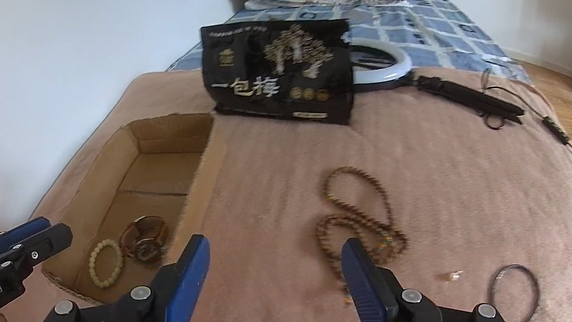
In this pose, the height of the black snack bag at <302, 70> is 0.138 metres.
